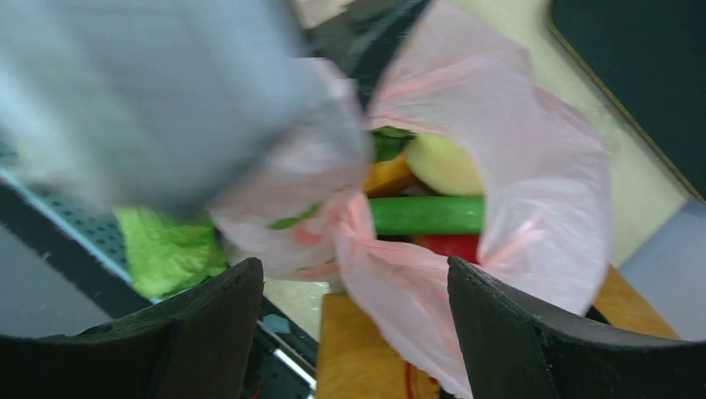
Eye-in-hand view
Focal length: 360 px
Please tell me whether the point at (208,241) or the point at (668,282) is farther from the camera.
The point at (668,282)
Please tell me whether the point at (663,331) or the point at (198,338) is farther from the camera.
The point at (663,331)
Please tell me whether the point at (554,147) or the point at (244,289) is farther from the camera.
The point at (554,147)
